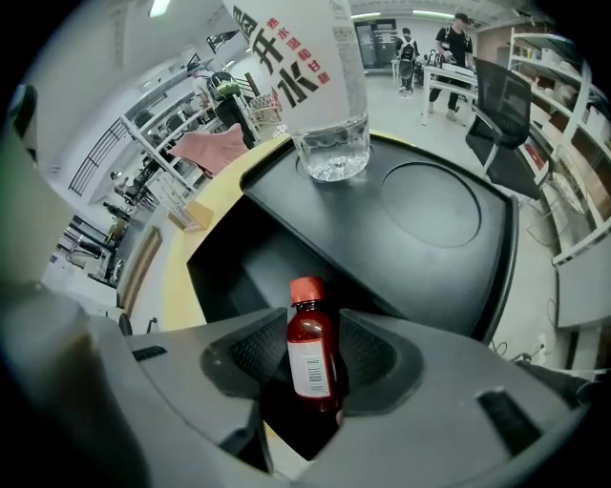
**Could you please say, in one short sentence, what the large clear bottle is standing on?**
It is standing on a black tray.

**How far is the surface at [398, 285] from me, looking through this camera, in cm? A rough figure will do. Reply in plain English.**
I'd estimate 7 cm.

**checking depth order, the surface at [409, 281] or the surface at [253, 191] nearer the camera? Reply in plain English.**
The surface at [409, 281] is closer.

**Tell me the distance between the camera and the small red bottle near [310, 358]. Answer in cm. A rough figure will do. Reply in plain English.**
About 9 cm from the camera.

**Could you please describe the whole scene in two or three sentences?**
A gripper's two jaws are positioned around a small dark red bottle with a red-orange cap and a white label, above a black tray on a yellow-edged table. A large clear bottle with Chinese characters on its label stands on the tray. Behind it is a bright indoor room with shelves, an office chair and a couple of people in the distance.

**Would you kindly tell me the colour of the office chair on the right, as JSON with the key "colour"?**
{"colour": "black"}

